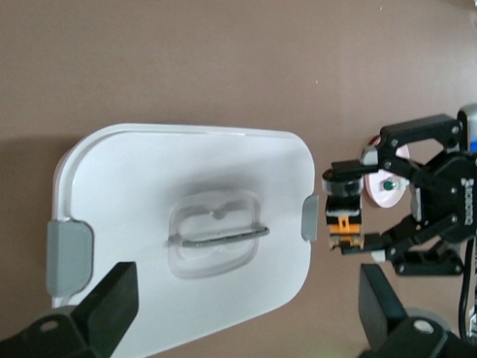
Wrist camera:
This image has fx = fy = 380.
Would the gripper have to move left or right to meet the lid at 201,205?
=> Left.
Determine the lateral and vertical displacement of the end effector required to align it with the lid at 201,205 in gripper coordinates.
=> 0.07 m left and 0.03 m down.
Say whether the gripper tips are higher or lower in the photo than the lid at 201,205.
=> Lower.
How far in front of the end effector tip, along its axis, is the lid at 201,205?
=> 0.25 m.
